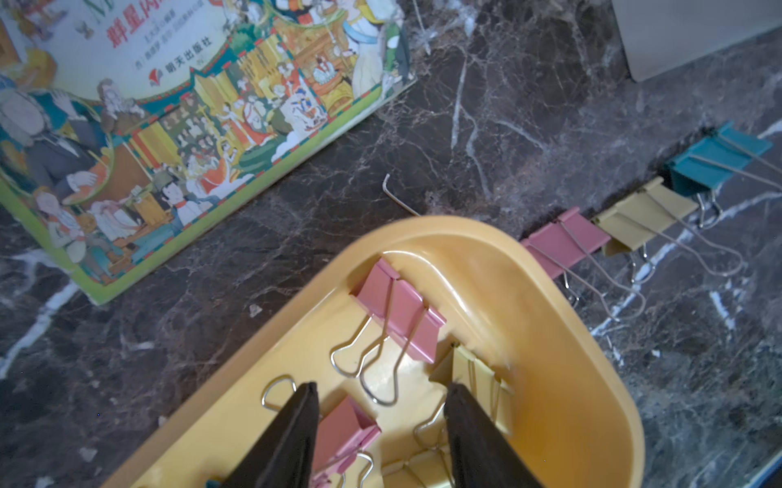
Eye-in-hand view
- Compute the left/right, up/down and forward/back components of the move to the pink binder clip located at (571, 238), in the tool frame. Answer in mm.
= right 108 / up 20 / forward 78
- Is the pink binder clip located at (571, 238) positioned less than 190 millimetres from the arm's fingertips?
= Yes.
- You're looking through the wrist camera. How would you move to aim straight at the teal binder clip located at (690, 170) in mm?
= right 191 / up 50
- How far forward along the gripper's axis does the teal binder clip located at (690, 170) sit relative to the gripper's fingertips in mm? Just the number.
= 107
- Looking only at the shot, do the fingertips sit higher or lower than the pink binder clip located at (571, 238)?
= Lower.
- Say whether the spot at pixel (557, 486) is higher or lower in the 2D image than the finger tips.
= Lower.
